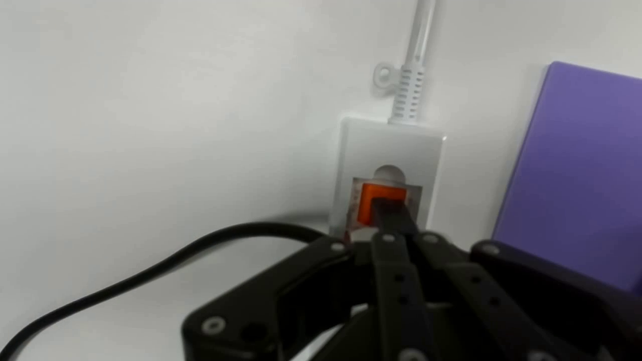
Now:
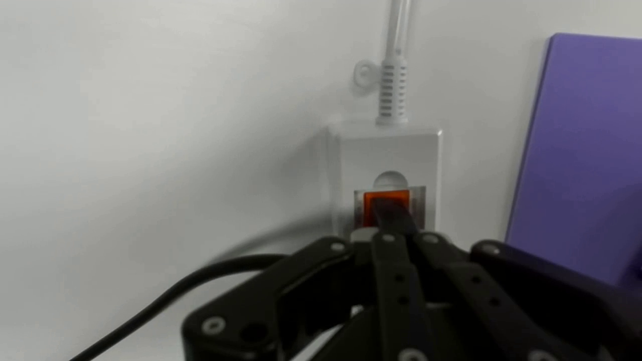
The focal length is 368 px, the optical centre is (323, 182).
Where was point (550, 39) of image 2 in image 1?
[549, 66]
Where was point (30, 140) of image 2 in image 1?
[55, 87]
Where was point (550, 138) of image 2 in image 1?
[540, 163]
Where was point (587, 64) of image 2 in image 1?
[584, 95]
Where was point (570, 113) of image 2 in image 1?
[562, 140]
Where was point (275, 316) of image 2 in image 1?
on the gripper
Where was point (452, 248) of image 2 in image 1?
on the gripper
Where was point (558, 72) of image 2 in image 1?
[553, 98]
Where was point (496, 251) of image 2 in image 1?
on the gripper
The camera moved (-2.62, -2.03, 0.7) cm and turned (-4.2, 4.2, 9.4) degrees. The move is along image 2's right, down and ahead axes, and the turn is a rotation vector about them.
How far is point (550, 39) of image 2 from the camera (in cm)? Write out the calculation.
Same point in image 1: (549, 66)
Lens distortion: small
With the camera's turn undone = (549, 66) rotated by (4.2, -4.2, -9.4) degrees = (496, 8)
Parallax in x = 496 - 550 = -54 px
Pixels from centre = 496 - 323 = 173 px
Depth = (focal length × move right - pixels from centre × move ahead) / parallax = (368 × (-2.62) - 173 × 0.7) / (-54) = (-964.16 - 121.1) / (-54) = -1085.26 / (-54) = 20.1 cm
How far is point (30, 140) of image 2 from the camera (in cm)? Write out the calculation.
Same point in image 1: (55, 87)
Lens distortion: small
With the camera's turn undone = (55, 87) rotated by (4.2, -4.2, -9.4) degrees = (-10, 102)
Parallax in x = -10 - 30 = -40 px
Pixels from centre = -10 - 323 = -333 px
Depth = (focal length × move right - pixels from centre × move ahead) / parallax = (368 × (-2.62) - (-333) × 0.7) / (-40) = (-964.16 - (-233.1)) / (-40) = -731.06 / (-40) = 18.3 cm
